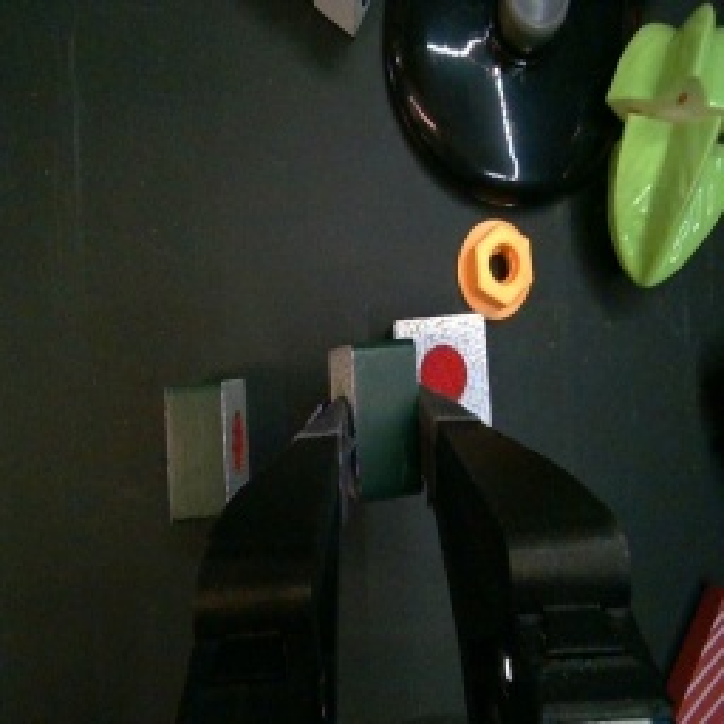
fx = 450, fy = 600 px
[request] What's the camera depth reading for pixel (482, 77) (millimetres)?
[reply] Pixel (482, 77) sits 184 mm from the camera.
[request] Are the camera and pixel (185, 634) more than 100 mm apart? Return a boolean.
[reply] true
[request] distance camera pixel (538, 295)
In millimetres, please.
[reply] Along the camera's viewing axis, pixel (538, 295) is 197 mm out.
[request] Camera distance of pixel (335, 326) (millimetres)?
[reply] Pixel (335, 326) sits 190 mm from the camera.
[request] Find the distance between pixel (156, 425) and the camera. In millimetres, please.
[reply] From the lens, pixel (156, 425) is about 184 mm away.
